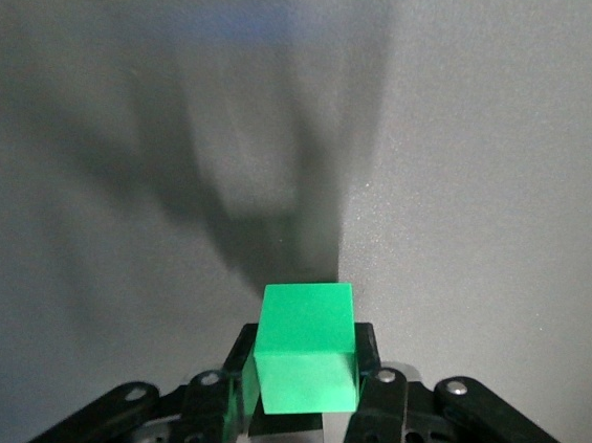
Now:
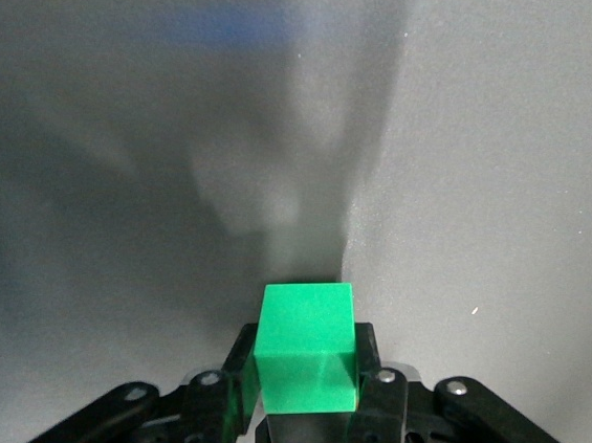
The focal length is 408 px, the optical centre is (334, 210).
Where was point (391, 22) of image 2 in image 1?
[344, 214]
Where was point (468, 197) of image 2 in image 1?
[431, 314]
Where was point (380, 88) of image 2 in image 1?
[344, 253]
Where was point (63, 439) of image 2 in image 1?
on the gripper
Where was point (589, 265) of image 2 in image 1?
[555, 352]
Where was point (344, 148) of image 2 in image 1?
hidden
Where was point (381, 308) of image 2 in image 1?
hidden
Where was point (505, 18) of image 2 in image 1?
[433, 199]
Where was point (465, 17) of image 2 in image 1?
[401, 203]
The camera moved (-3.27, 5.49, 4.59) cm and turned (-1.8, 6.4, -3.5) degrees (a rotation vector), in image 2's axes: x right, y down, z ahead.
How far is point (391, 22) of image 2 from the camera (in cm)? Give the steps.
Match in image 1: (344, 214)
Lens distortion: small
Without the rotation = (344, 214) rotated by (1.8, -6.4, 3.5) degrees = (298, 200)
Parallax in y = 200 − 22 = 178 px
Pixels from centre = 200 − 210 = -10 px
Depth = (focal length × move down − pixels from centre × move ahead) / parallax = (408 × 5.49 − (-10) × 4.59) / 178 = (2239.92 − (-45.9)) / 178 = 2285.82 / 178 = 12.8 cm
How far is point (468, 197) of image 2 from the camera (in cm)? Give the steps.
Match in image 1: (431, 314)
Lens distortion: small
Without the rotation = (431, 314) rotated by (1.8, -6.4, 3.5) degrees = (377, 303)
Parallax in y = 303 − 197 = 106 px
Pixels from centre = 303 − 210 = 93 px
Depth = (focal length × move down − pixels from centre × move ahead) / parallax = (408 × 5.49 − 93 × 4.59) / 106 = (2239.92 − 426.87) / 106 = 1813.05 / 106 = 17.1 cm
